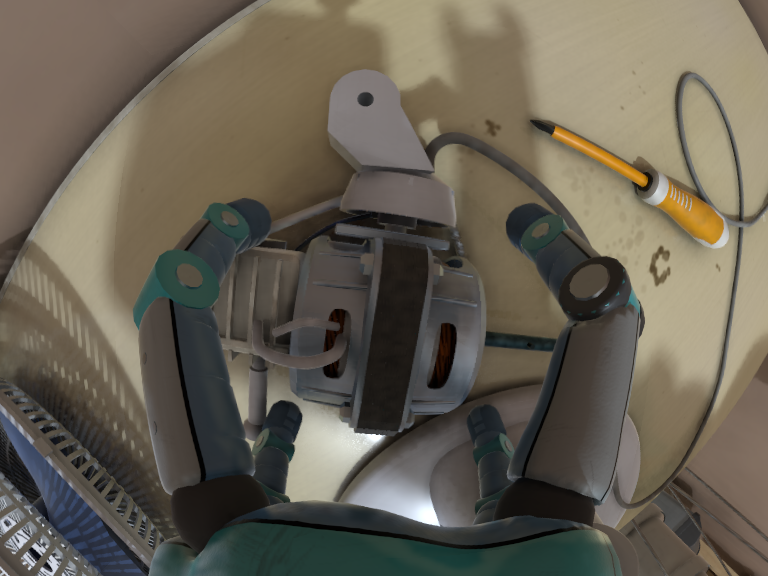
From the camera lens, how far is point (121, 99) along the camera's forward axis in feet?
0.503

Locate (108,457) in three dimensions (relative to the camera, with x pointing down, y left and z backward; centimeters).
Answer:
(13.3, 21.6, -18.5)

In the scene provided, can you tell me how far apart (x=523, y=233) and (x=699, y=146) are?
0.267 meters

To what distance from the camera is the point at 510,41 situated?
165mm

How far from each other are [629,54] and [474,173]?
0.178m

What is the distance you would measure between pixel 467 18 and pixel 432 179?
0.446ft

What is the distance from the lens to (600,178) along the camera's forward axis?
0.183m

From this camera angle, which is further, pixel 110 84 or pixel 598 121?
pixel 598 121

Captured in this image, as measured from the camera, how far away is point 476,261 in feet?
0.604

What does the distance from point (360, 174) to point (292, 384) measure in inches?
3.23

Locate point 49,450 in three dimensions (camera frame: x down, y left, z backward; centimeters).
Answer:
(9.6, 19.8, -11.8)

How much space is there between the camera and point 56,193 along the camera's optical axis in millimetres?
154

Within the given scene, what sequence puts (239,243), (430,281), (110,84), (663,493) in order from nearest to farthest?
(239,243) → (430,281) → (110,84) → (663,493)

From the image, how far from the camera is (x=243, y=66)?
157 mm

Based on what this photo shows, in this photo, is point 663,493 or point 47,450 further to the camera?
point 663,493

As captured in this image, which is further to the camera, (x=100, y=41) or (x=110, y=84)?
(x=110, y=84)

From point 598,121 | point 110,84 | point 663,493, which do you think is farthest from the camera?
point 663,493

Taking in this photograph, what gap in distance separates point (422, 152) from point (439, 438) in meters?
0.149

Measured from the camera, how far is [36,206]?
0.154 m

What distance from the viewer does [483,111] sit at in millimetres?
172

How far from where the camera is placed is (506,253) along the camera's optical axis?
0.606 feet

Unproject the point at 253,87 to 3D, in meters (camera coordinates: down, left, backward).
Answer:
(-0.112, 0.073, -0.160)

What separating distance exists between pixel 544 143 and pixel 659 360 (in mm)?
192
